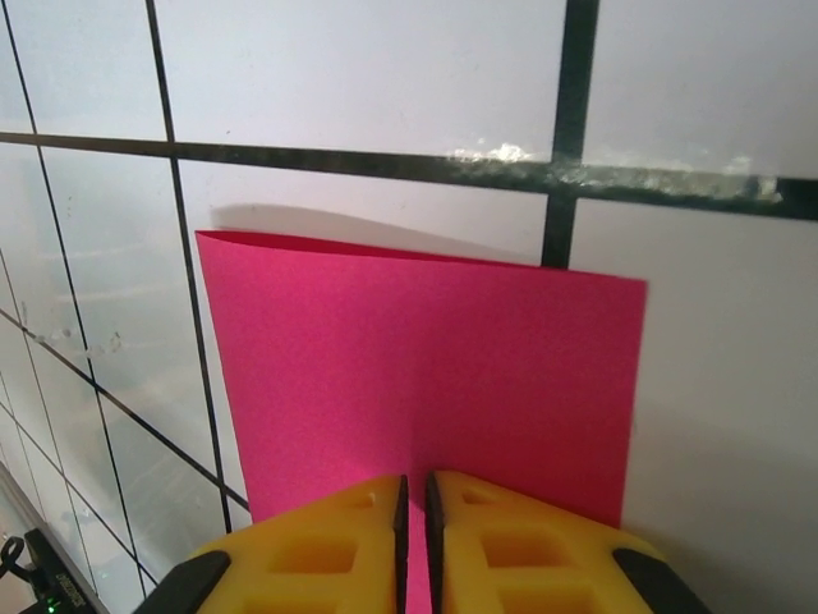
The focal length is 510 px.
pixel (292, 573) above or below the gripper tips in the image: below
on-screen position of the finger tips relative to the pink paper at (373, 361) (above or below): below
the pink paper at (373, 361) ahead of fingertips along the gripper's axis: 1.0cm
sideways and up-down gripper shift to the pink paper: 0.8cm left, 2.4cm up
